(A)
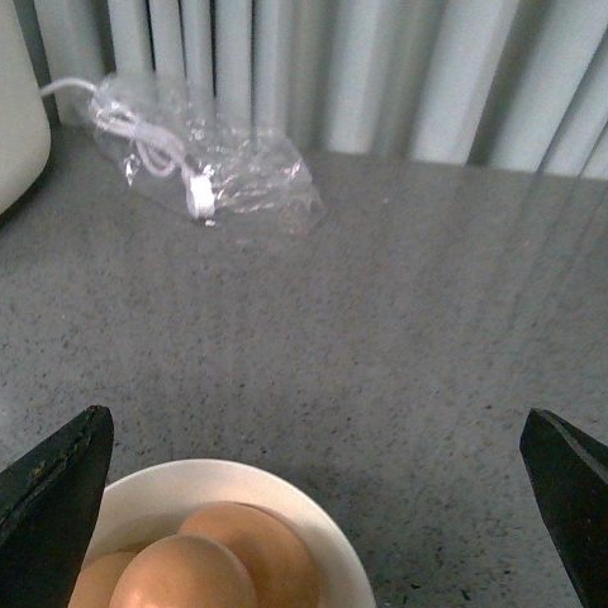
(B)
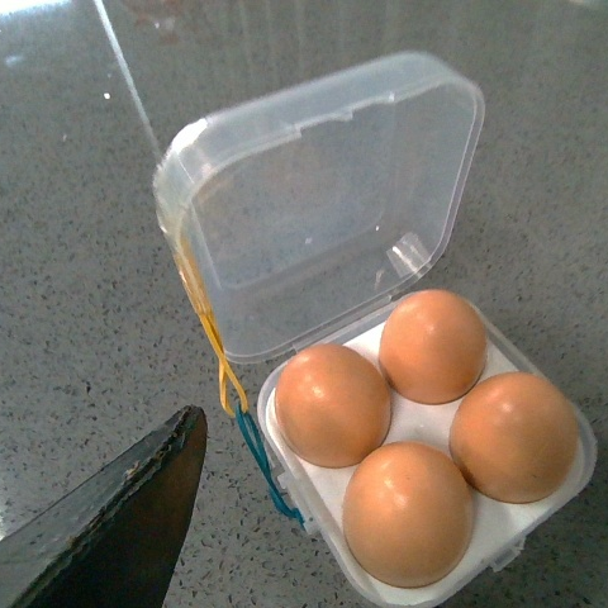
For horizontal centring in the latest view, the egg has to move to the left.
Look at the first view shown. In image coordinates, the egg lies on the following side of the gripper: left.
